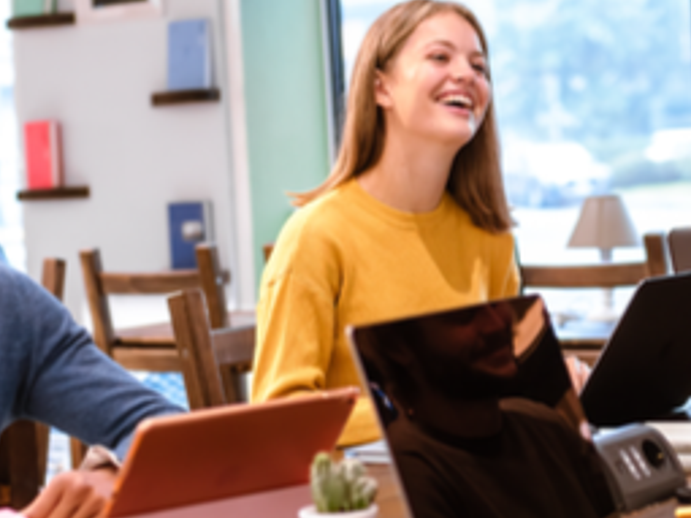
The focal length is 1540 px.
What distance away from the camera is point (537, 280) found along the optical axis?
4012 millimetres

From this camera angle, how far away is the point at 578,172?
6.02 meters

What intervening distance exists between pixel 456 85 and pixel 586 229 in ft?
8.83

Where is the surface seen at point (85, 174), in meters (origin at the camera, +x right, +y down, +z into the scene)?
(-1.07, -0.35, 6.55)

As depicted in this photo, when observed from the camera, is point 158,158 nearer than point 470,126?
No

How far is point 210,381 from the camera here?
2.58 metres

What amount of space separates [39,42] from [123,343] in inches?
103

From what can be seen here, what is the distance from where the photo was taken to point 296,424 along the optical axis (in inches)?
61.5

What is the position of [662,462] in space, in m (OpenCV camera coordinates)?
(0.37, 0.24, 1.76)

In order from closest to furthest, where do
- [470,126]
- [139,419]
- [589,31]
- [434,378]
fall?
[434,378], [139,419], [470,126], [589,31]

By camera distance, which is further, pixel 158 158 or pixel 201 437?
pixel 158 158

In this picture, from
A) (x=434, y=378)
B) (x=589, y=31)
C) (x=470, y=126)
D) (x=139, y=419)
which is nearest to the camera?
(x=434, y=378)

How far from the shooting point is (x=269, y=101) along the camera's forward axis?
617 centimetres

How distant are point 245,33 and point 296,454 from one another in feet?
15.0

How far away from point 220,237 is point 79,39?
1085 millimetres

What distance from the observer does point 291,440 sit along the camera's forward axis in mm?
1584

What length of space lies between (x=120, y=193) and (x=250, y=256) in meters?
0.74

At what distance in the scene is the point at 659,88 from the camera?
5720 millimetres

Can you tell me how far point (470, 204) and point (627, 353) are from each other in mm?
765

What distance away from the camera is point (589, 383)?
198 centimetres

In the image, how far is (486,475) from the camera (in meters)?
1.41

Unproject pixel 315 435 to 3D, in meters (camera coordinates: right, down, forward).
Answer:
(-0.03, 0.18, 1.60)

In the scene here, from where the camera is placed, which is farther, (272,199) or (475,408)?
(272,199)
